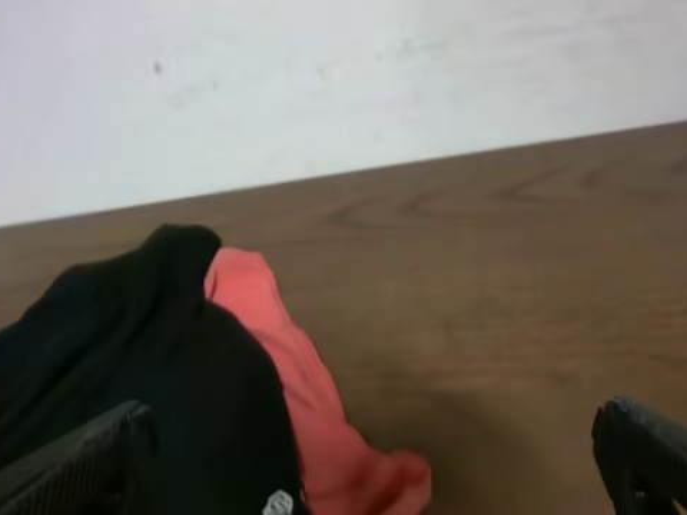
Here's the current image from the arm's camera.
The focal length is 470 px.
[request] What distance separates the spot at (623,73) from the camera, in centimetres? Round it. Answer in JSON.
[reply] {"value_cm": 54}
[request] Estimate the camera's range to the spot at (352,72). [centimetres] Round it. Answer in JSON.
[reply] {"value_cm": 53}
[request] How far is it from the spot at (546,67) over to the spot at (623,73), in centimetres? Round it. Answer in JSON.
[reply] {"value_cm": 10}
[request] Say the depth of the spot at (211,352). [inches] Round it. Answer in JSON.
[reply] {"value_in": 16}
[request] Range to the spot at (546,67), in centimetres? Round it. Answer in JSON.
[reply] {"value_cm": 53}
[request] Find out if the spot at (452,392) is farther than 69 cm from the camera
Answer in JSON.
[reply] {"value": false}
